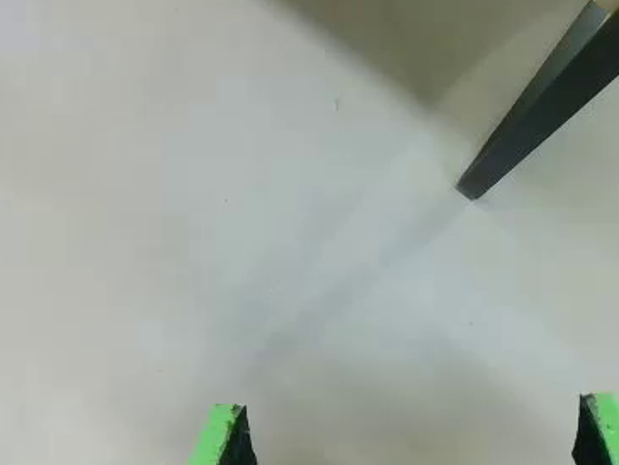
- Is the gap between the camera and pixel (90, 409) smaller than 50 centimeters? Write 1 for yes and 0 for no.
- 1
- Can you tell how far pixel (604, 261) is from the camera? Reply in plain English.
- Depth: 25.7 centimeters.
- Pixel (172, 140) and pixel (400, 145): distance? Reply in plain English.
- Roughly 10.0 centimeters in a straight line.
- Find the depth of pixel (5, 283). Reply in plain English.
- It's 25.4 centimeters away.
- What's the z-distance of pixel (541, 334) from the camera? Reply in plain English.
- Somewhere near 25.2 centimeters.
